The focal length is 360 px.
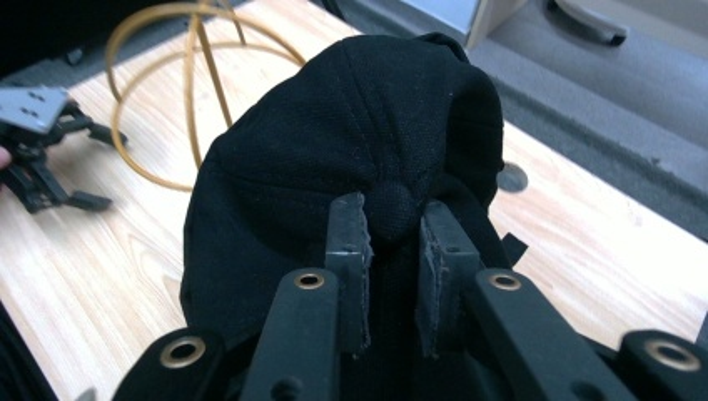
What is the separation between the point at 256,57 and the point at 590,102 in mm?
1405

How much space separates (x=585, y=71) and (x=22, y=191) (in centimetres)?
185.3

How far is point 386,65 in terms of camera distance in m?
0.123

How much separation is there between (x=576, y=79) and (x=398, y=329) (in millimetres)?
1770

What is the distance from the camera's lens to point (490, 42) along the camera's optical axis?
161.1 cm

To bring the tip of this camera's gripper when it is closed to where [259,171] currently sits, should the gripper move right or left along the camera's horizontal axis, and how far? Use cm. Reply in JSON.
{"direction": "left", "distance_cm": 4.2}

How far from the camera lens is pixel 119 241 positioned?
40.7 centimetres

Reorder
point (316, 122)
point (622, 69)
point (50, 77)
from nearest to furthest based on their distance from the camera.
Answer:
1. point (316, 122)
2. point (50, 77)
3. point (622, 69)

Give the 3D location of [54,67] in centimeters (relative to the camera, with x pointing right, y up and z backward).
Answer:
(-118.6, 53.3, -143.0)

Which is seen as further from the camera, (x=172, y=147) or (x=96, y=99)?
(x=96, y=99)

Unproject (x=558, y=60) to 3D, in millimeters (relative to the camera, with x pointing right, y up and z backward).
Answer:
(896, 611, -1563)

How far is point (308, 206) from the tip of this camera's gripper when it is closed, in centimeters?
2.5

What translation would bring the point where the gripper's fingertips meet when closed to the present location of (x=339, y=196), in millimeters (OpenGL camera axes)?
(-13, 10, 0)

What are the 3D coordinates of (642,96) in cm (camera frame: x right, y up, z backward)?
(118.2, 43.1, -146.7)

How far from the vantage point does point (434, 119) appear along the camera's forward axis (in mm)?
112

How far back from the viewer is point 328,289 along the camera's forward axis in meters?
0.068

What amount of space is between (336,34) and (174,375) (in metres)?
0.652

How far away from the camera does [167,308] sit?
37.1cm

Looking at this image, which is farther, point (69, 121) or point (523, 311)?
point (69, 121)

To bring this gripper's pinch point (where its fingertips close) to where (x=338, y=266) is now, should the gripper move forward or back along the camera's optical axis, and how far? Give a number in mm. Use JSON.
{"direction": "back", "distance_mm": 34}

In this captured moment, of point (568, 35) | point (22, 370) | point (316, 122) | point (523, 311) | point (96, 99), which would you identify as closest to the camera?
point (523, 311)

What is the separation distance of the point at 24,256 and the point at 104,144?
162 millimetres

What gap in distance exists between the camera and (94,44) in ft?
4.659

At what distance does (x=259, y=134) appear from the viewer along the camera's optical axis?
13.2 cm

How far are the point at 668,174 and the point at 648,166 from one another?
0.067 m

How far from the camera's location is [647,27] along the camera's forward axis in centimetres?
112.2

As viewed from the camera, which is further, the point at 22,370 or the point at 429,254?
the point at 22,370
